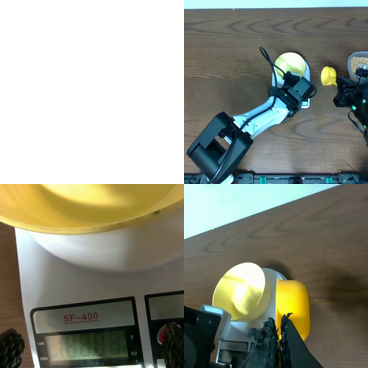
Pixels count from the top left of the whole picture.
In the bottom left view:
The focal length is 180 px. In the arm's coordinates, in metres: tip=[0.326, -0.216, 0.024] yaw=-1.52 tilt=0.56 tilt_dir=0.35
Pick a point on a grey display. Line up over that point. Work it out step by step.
Grey display: at (88, 344)
Where the gripper would land: (94, 332)
Error right in the image ≈ -0.004 m
Error up in the image ≈ -0.009 m
Image right, in the arm's axes = (cos(yaw), sin(yaw)) = (cos(-1.52), sin(-1.52)) = (0.051, -0.999)
Image up, in the arm's axes = (-sin(yaw), cos(yaw)) = (0.999, 0.051)
Move = error right × image right + error up × image up = -0.004 × (0.051, -0.999) + (-0.009) × (0.999, 0.051) = (-0.009, 0.004) m
Goal = tip + move = (0.326, -0.216) + (-0.009, 0.004) = (0.317, -0.212) m
Distance to move = √((-0.009)² + 0.004²) = 0.010 m
Lined up before the move (within 0.02 m)? 0.010 < 0.02, so yes
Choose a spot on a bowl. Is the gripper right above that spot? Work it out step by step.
Bowl: at (64, 206)
Where the gripper would land: (94, 332)
Error right in the image ≈ -0.013 m
Error up in the image ≈ 0.071 m
Image right, in the arm's axes = (cos(yaw), sin(yaw)) = (cos(-1.52), sin(-1.52)) = (0.051, -0.999)
Image up, in the arm's axes = (-sin(yaw), cos(yaw)) = (0.999, 0.051)
Move = error right × image right + error up × image up = -0.013 × (0.051, -0.999) + 0.071 × (0.999, 0.051) = (0.070, 0.017) m
Goal = tip + move = (0.326, -0.216) + (0.070, 0.017) = (0.396, -0.199) m
Distance to move = √(0.070² + 0.017²) = 0.072 m
Lined up (within 0.02 m)? 0.072 ≥ 0.02, so no
